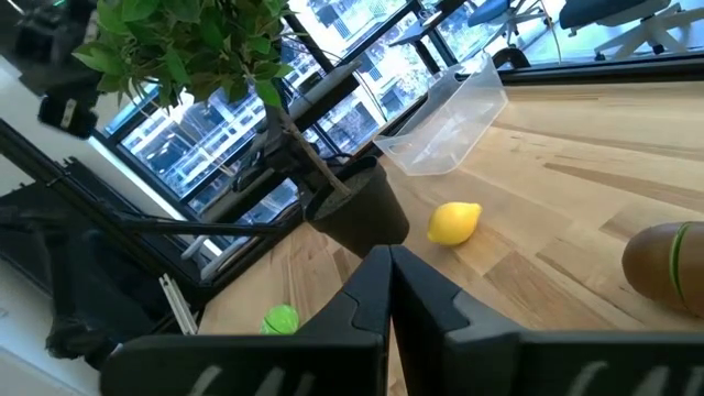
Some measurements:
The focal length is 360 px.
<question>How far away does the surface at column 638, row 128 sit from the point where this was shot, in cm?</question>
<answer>34.1</answer>
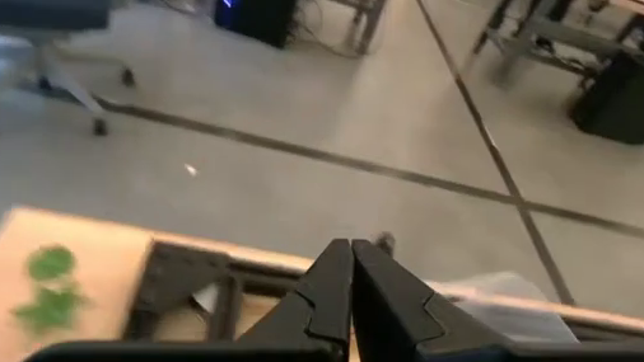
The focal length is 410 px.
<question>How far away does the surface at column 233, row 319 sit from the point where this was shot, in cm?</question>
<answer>29.4</answer>
